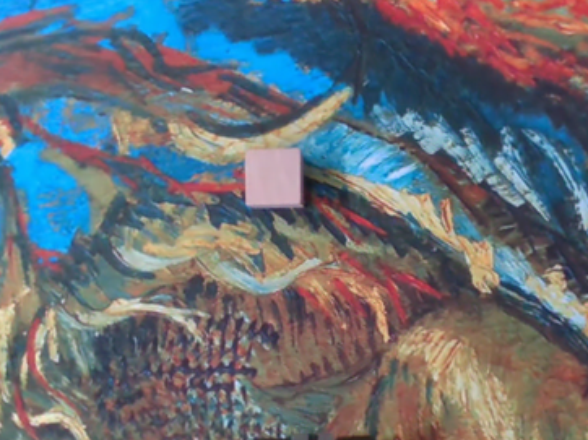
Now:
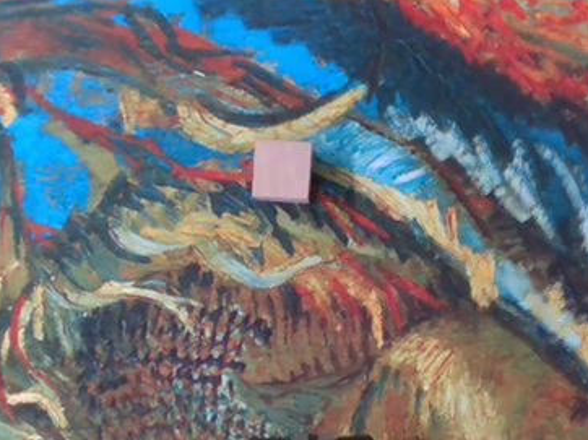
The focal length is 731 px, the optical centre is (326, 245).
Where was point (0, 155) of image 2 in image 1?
[2, 185]
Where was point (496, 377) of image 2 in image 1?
[504, 362]
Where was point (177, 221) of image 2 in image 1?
[178, 236]
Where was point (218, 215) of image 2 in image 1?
[216, 226]
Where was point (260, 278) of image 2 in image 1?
[263, 284]
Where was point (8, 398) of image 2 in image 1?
[32, 420]
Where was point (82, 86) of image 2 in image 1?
[75, 112]
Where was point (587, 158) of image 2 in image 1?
[576, 139]
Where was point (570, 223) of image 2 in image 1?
[566, 203]
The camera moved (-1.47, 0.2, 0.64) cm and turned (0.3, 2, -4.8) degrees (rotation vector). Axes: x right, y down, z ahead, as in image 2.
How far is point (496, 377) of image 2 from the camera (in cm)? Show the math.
Match in image 1: (504, 362)
Lens distortion: small
Without the rotation = (504, 362) rotated by (-0.3, -2, 4.8) degrees = (467, 378)
Shift in x = 467 − 496 = -29 px
Pixels from centre = 467 − 326 = 141 px
Depth = (focal length × move right − pixels from centre × move ahead) ÷ shift = (731 × (-1.47) − 141 × 0.64) ÷ (-29) = (-1074.57 − 90.24) ÷ (-29) = -1164.81 ÷ (-29) = 40.2 cm
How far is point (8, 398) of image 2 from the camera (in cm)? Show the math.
Match in image 1: (32, 420)
Lens distortion: small
Without the rotation = (32, 420) rotated by (-0.3, -2, 4.8) degrees = (-13, 400)
Shift in x = -13 − 8 = -21 px
Pixels from centre = -13 − 326 = -339 px
Depth = (focal length × move right − pixels from centre × move ahead) ÷ shift = (731 × (-1.47) − (-339) × 0.64) ÷ (-21) = (-1074.57 − (-216.96)) ÷ (-21) = -857.61 ÷ (-21) = 40.8 cm
